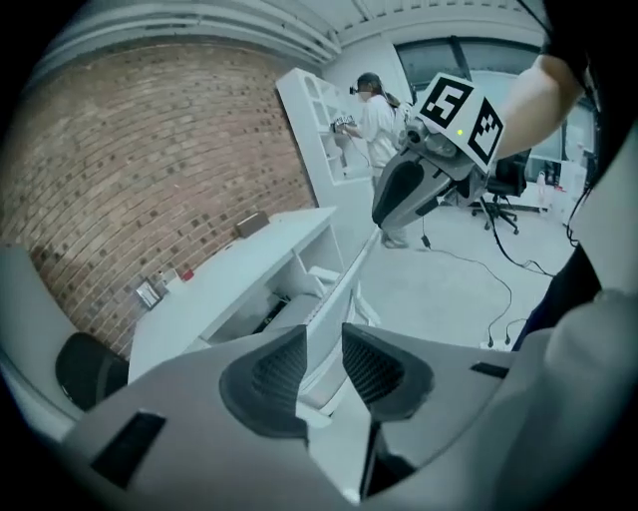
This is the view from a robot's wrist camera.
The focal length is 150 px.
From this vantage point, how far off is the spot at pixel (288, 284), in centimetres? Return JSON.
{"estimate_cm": 97.8}
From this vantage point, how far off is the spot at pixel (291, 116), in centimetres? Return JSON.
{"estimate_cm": 107.5}
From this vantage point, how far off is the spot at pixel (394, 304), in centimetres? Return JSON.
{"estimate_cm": 96.8}
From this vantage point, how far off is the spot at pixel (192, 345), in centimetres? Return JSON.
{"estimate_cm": 34.7}
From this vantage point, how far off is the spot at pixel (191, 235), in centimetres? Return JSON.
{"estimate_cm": 72.8}
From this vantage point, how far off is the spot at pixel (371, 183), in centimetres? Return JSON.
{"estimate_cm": 115.4}
